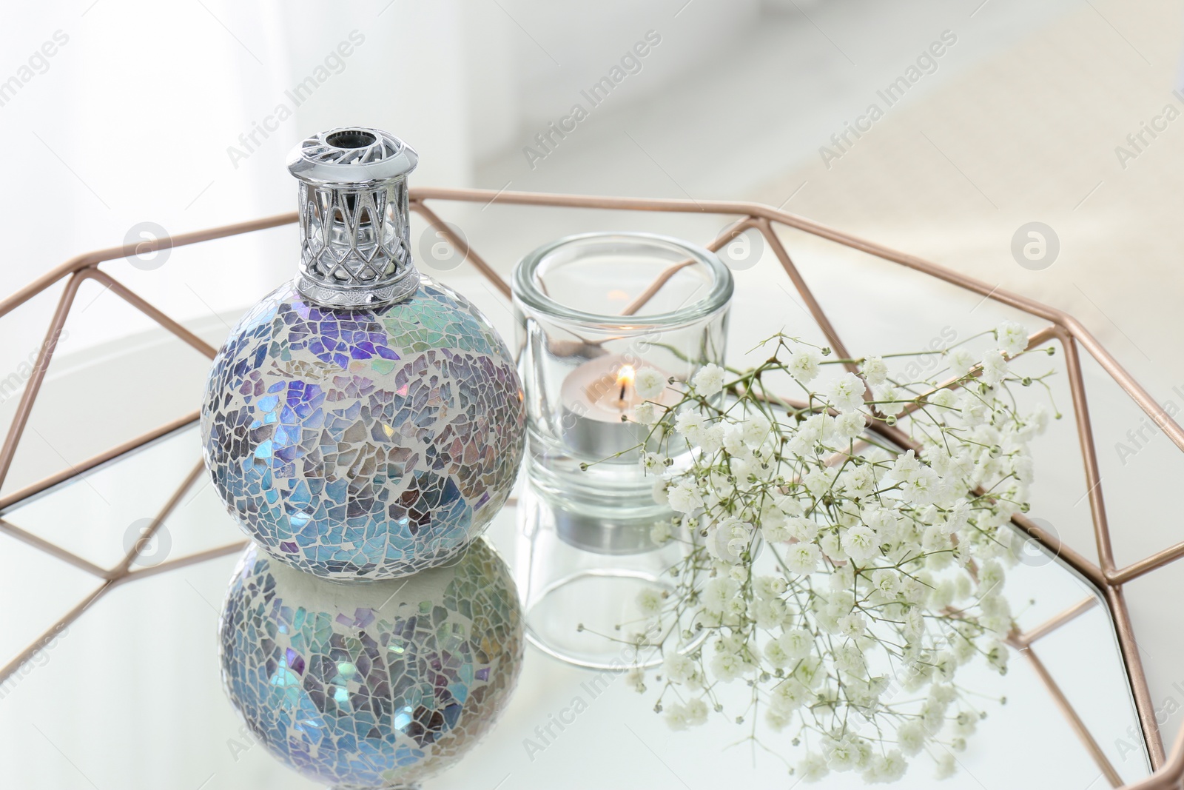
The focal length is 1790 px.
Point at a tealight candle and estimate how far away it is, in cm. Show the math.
Pixel: (607, 406)
Opposite edges: (576, 452), (638, 360)
Size in the image = sqrt((638 - 576)^2 + (452 - 360)^2) = 111 px
Actual size: about 3.6 cm
Depth = focal length * actual size / size in the image = 1790 * 3.6 / 111 = 58.1 cm
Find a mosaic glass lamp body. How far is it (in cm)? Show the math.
Pixel: (361, 389)
Opposite edges: (351, 129), (372, 577)
Size in the image = sqrt((372 - 351)^2 + (577 - 129)^2) = 448 px
Actual size: about 12.4 cm
Depth = focal length * actual size / size in the image = 1790 * 12.4 / 448 = 49.5 cm
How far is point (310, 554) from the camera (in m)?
0.502
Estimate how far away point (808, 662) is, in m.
0.522
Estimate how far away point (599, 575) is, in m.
0.572
